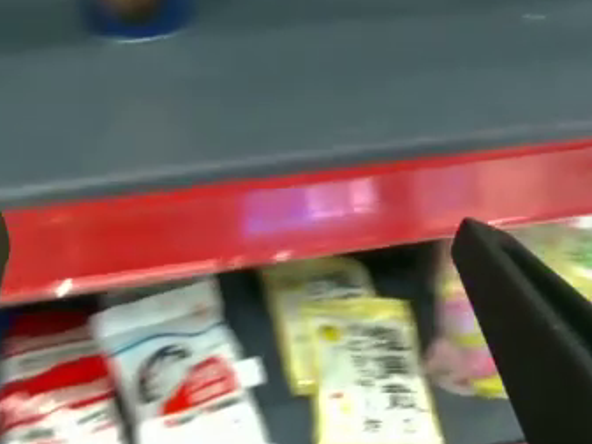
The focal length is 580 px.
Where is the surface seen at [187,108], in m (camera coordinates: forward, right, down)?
(0.299, -0.057, -0.059)

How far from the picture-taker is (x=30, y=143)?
267mm

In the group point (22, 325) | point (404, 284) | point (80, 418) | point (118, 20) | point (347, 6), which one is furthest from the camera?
point (404, 284)

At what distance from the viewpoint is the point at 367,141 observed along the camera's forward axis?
284mm

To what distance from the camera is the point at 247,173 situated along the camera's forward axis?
0.264 metres

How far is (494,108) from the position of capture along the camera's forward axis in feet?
1.040

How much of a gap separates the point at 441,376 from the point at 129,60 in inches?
19.97

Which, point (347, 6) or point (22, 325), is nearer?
point (347, 6)

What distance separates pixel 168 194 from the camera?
250 mm

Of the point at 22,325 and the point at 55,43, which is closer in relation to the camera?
the point at 55,43

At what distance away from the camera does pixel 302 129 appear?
289mm

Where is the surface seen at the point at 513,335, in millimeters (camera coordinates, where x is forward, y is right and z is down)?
(113, 39, 21)

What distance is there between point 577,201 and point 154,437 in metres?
0.435

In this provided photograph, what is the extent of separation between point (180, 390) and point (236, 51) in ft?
1.230

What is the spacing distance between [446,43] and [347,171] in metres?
0.142

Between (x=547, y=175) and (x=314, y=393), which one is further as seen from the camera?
(x=314, y=393)

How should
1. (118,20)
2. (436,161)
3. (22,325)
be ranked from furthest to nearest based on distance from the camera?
(22,325) → (118,20) → (436,161)

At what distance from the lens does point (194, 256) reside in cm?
25.7

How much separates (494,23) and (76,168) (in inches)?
11.07

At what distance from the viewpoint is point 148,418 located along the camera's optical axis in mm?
565

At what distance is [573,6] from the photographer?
428 mm

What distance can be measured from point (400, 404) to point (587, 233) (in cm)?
24.7

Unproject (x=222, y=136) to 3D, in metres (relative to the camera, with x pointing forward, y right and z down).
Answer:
(0.281, -0.036, -0.041)
